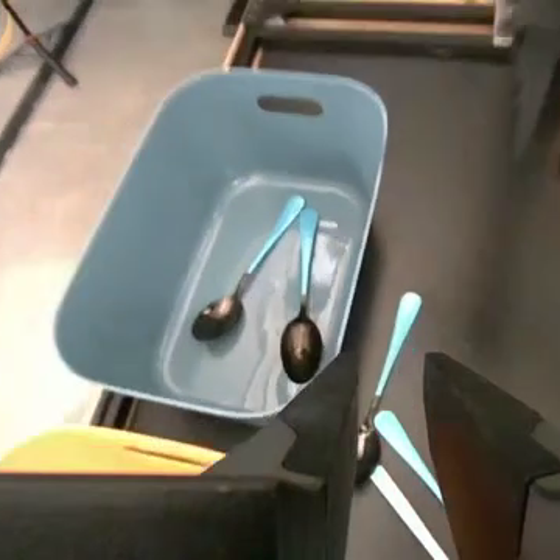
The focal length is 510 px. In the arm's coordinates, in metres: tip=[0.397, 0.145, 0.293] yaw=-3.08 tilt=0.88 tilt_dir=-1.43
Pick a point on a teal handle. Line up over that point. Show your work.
Teal handle: pixel (294, 204)
Where the gripper would land: (397, 517)
Offset right in the picture ~ -0.085 m
Offset up in the picture ~ 0.281 m
Picture right, in the arm's axes = (cos(yaw), sin(yaw)) = (cos(-3.08), sin(-3.08)) = (-0.998, -0.062)
Picture up, in the arm's axes = (-sin(yaw), cos(yaw)) = (0.062, -0.998)
Move = offset right * picture right + offset up * picture up = -0.085 * (-0.998, -0.062) + 0.281 * (0.062, -0.998) = (0.102, -0.275) m
Goal = tip + move = (0.397, 0.145) + (0.102, -0.275) = (0.499, -0.130) m
Length of the move = sqrt(0.102**2 + (-0.275)**2) = 0.293 m
Already lined up (within 0.02 m)? 0.293 >= 0.02, so no
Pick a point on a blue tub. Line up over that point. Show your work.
Blue tub: pixel (263, 137)
Where the gripper would land: (397, 517)
Offset right in the picture ~ -0.111 m
Offset up in the picture ~ 0.332 m
Picture right, in the arm's axes = (cos(yaw), sin(yaw)) = (cos(-3.08), sin(-3.08)) = (-0.998, -0.062)
Picture up, in the arm's axes = (-sin(yaw), cos(yaw)) = (0.062, -0.998)
Move = offset right * picture right + offset up * picture up = -0.111 * (-0.998, -0.062) + 0.332 * (0.062, -0.998) = (0.131, -0.324) m
Goal = tip + move = (0.397, 0.145) + (0.131, -0.324) = (0.528, -0.179) m
Length of the move = sqrt(0.131**2 + (-0.324)**2) = 0.349 m
Already lined up (within 0.02 m)? 0.349 >= 0.02, so no
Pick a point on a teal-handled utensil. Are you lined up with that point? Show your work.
Teal-handled utensil: pixel (218, 318)
Where the gripper would land: (397, 517)
Offset right in the picture ~ -0.143 m
Offset up in the picture ~ 0.155 m
Picture right, in the arm's axes = (cos(yaw), sin(yaw)) = (cos(-3.08), sin(-3.08)) = (-0.998, -0.062)
Picture up, in the arm's axes = (-sin(yaw), cos(yaw)) = (0.062, -0.998)
Move = offset right * picture right + offset up * picture up = -0.143 * (-0.998, -0.062) + 0.155 * (0.062, -0.998) = (0.152, -0.146) m
Goal = tip + move = (0.397, 0.145) + (0.152, -0.146) = (0.549, -0.001) m
Length of the move = sqrt(0.152**2 + (-0.146)**2) = 0.211 m
Lined up (within 0.02 m)? 0.211 >= 0.02, so no
